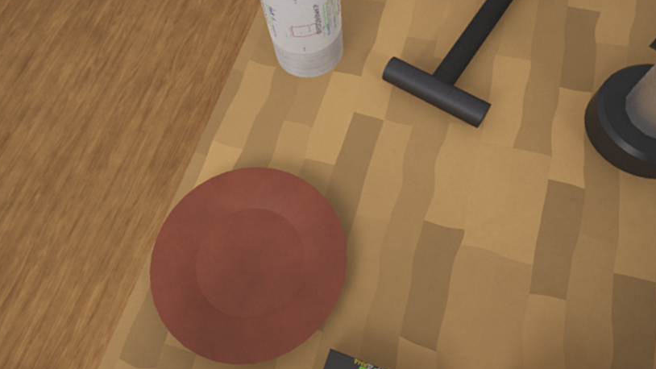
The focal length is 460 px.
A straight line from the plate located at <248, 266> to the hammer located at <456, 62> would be 28.8 cm long.
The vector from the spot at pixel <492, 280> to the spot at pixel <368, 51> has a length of 27.4 cm.
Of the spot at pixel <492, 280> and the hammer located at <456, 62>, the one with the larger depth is the hammer located at <456, 62>.
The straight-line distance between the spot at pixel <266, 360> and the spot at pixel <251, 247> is 10.1 cm.
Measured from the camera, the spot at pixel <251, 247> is 42.8 cm away.
